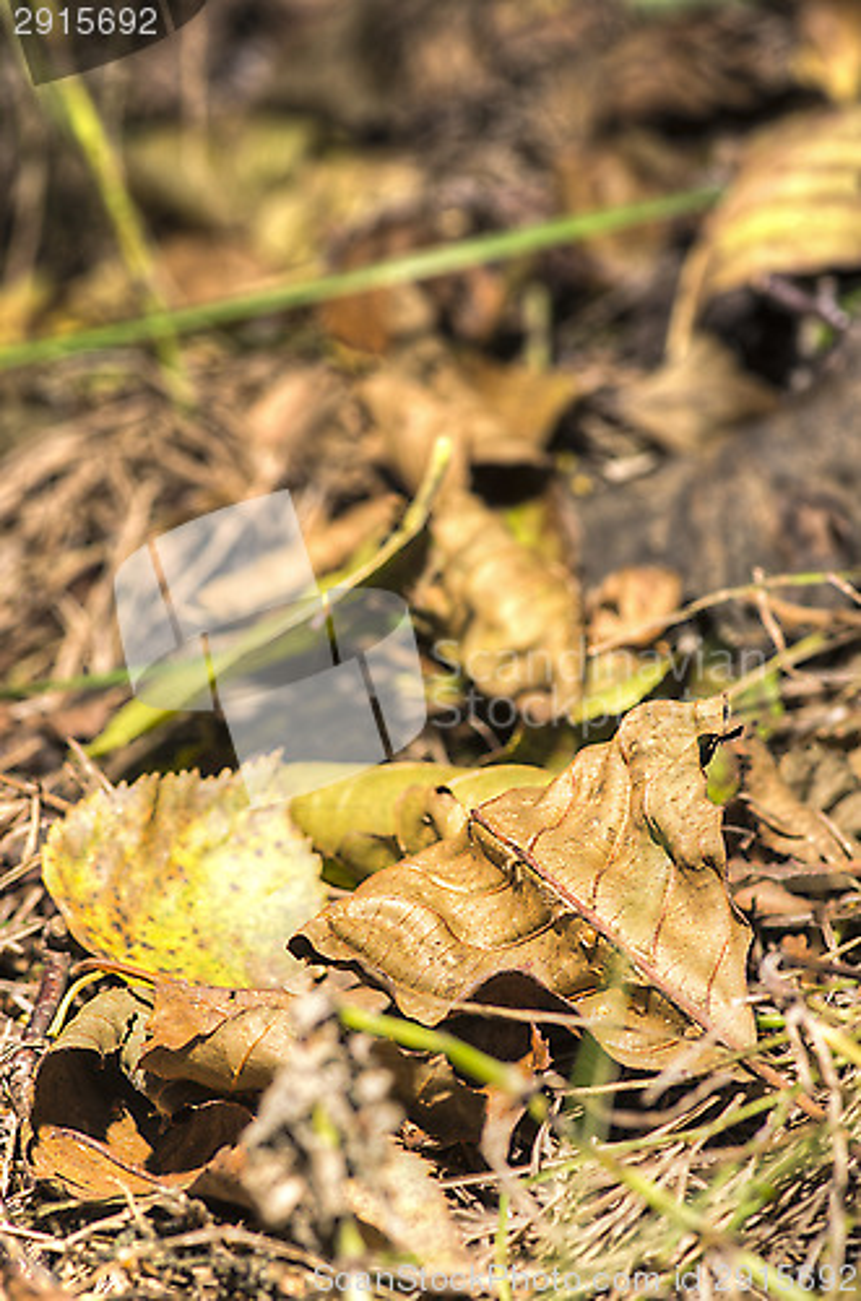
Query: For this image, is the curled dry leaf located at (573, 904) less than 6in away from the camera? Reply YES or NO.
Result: NO.
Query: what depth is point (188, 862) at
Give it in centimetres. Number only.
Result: 24.7
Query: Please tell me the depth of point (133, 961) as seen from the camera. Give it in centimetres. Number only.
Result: 24.3
